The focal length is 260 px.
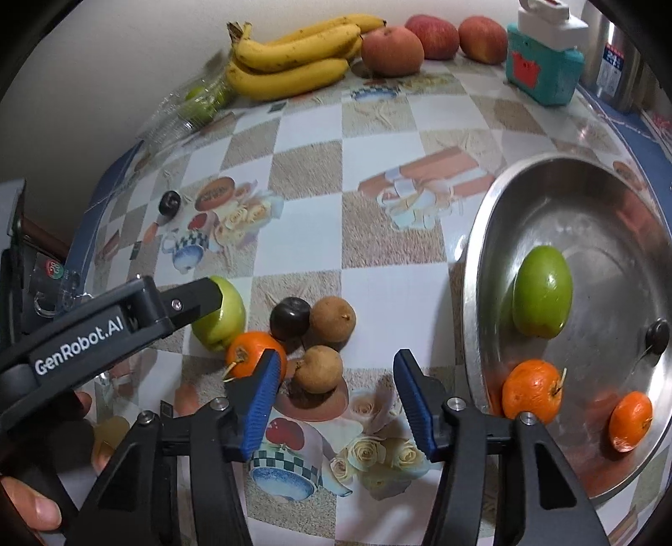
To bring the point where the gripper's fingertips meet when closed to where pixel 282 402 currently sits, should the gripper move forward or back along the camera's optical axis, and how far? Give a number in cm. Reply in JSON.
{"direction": "forward", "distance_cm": 2.1}

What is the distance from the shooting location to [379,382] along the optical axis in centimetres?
13.9

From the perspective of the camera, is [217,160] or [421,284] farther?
[217,160]

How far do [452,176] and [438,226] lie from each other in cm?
4.6

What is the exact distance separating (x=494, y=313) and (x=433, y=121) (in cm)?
17.2

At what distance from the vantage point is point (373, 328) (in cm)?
14.9

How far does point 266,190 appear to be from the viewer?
8.12 inches

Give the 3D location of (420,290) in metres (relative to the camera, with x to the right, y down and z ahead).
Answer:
(0.051, 0.001, 0.148)

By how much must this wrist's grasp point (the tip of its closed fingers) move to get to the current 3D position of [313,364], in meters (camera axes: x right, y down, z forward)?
(-0.012, 0.003, 0.000)

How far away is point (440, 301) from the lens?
5.62 inches

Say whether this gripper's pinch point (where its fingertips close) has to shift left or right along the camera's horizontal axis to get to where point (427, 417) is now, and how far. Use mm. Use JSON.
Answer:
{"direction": "right", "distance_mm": 28}

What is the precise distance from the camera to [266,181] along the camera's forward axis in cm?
21.0

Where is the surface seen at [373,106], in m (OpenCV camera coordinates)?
(0.038, -0.180, 0.205)

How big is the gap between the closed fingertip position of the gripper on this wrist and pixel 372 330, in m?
0.031

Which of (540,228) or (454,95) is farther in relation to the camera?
(454,95)

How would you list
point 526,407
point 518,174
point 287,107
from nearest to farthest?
point 526,407
point 518,174
point 287,107

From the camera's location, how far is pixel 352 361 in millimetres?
147

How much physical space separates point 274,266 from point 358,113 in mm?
170

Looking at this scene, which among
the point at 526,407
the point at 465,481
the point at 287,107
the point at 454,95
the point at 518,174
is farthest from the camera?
the point at 287,107

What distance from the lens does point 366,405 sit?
5.39 inches

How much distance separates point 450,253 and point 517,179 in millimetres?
67

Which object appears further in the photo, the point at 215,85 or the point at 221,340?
the point at 215,85

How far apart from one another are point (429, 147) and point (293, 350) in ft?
0.607

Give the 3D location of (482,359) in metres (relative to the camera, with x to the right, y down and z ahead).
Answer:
(0.068, 0.032, 0.101)

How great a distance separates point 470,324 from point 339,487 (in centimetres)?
12.2

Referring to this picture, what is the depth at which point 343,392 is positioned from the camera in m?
0.143

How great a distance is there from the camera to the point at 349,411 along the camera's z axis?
0.138 m
